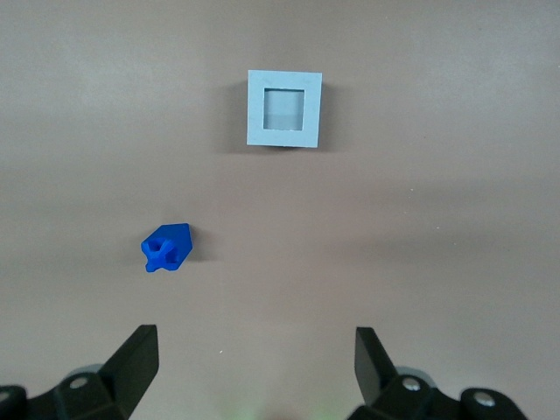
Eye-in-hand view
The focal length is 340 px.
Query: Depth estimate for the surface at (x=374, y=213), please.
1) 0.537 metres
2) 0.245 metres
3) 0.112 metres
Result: 1
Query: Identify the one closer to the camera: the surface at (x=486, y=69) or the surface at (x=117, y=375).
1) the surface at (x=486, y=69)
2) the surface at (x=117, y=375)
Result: 2
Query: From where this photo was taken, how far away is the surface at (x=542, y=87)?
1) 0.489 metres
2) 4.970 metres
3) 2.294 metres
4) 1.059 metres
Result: 1
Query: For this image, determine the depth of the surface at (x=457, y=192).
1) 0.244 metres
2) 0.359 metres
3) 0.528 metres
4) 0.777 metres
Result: 3
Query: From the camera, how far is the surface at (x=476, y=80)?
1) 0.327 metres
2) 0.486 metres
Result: 2
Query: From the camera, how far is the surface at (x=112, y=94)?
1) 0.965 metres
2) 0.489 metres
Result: 2
